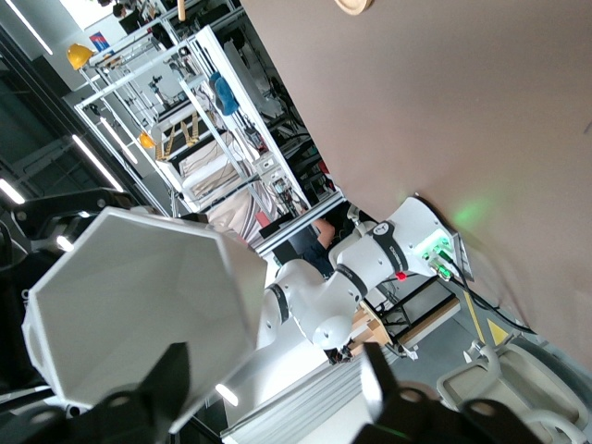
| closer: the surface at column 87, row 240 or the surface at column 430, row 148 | surface at column 87, row 240 |
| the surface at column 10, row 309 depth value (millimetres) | 216 |
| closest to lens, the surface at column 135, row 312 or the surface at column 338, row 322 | surface at column 135, row 312 |
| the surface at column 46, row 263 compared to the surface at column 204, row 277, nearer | surface at column 204, row 277 |
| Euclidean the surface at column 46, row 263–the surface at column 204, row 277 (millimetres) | 134 |
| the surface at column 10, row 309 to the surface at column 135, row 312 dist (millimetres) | 115 |
